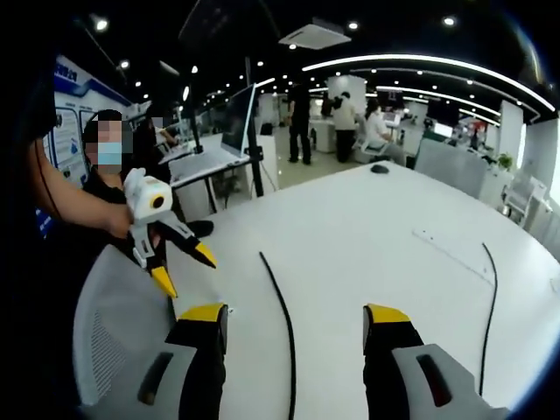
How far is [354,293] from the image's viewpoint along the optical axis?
0.299 m

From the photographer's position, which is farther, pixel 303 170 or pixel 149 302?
pixel 303 170

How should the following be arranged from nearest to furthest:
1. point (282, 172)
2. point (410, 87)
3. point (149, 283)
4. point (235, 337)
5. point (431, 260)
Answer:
1. point (235, 337)
2. point (149, 283)
3. point (431, 260)
4. point (282, 172)
5. point (410, 87)

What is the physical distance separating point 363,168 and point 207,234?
800 mm

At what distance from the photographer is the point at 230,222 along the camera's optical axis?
1.711 feet

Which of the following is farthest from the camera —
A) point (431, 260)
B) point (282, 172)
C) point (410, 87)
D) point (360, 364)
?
point (410, 87)

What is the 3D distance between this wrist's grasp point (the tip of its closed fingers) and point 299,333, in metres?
0.167

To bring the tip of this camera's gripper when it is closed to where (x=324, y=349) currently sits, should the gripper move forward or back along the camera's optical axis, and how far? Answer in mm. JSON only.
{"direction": "forward", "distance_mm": 92}

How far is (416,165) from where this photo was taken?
875 millimetres

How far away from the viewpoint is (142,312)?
0.213 m

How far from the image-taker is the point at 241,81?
157.37 inches

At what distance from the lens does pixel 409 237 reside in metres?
0.412

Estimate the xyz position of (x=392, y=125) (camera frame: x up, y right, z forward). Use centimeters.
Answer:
(170.3, 191.9, 271.9)

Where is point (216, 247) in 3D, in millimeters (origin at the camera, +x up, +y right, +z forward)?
(-73, -179, 432)

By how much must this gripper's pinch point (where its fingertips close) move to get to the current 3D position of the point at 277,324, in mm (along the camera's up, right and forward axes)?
(-108, -21, 136)

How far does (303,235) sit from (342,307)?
212 mm

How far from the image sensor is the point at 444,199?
22.54 inches

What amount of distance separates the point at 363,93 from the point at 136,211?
6.172 meters

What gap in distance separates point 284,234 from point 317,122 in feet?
13.292

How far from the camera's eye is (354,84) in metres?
4.233

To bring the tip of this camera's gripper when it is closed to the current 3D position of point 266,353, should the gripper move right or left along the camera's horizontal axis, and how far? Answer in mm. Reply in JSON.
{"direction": "left", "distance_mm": 36}

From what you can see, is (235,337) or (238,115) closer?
(235,337)

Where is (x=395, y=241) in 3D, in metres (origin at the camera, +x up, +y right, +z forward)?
(-0.058, 0.267, 0.407)

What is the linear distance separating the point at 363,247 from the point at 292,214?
22.5 centimetres

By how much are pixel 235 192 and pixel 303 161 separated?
65.70 inches

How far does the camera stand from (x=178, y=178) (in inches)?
19.27

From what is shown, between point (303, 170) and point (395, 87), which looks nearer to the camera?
point (303, 170)
